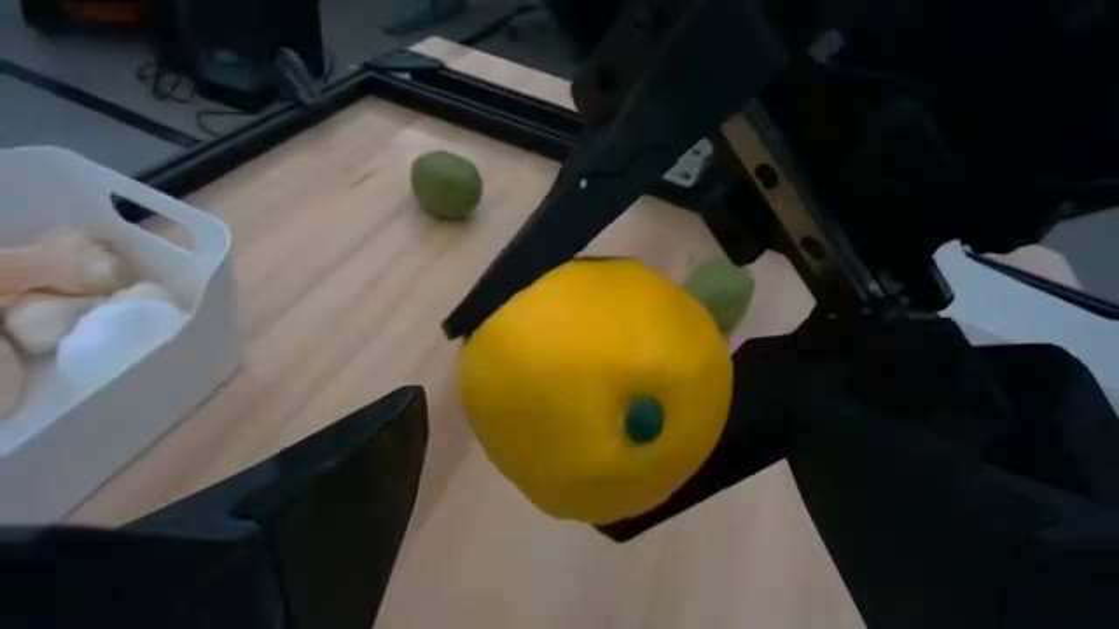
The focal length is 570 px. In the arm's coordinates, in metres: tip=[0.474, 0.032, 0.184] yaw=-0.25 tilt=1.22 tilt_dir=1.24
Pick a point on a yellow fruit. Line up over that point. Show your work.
Yellow fruit: at (597, 376)
Spot straight below the gripper: (615, 418)
Gap right in the image ~ -0.008 m
Gap up in the image ~ -0.007 m (as if seen from straight overhead; perspective puts the point's pixel above the landing spot)
Image right, in the arm's axes = (cos(yaw), sin(yaw)) = (cos(-0.25), sin(-0.25)) = (0.969, -0.247)
Image up, in the arm's axes = (-sin(yaw), cos(yaw)) = (0.247, 0.969)
Move = gap right * image right + gap up * image up = -0.008 * (0.969, -0.247) + (-0.007) * (0.247, 0.969) = (-0.009, -0.005) m
Target = tip + move = (0.474, 0.032) + (-0.009, -0.005) = (0.465, 0.027) m
Distance to move = sqrt((-0.009)**2 + (-0.005)**2) = 0.010 m
Already lined up (within 0.02 m)? 0.010 < 0.02, so yes
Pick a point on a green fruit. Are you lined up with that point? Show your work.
Green fruit: at (444, 173)
Spot straight below the gripper: (615, 418)
Gap right in the image ~ -0.074 m
Gap up in the image ~ 0.313 m
Image right, in the arm's axes = (cos(yaw), sin(yaw)) = (cos(-0.25), sin(-0.25)) = (0.969, -0.247)
Image up, in the arm's axes = (-sin(yaw), cos(yaw)) = (0.247, 0.969)
Move = gap right * image right + gap up * image up = -0.074 * (0.969, -0.247) + 0.313 * (0.247, 0.969) = (0.006, 0.322) m
Target = tip + move = (0.474, 0.032) + (0.006, 0.322) = (0.480, 0.354) m
Distance to move = sqrt(0.006**2 + 0.322**2) = 0.322 m
Lined up (within 0.02 m)? 0.322 >= 0.02, so no
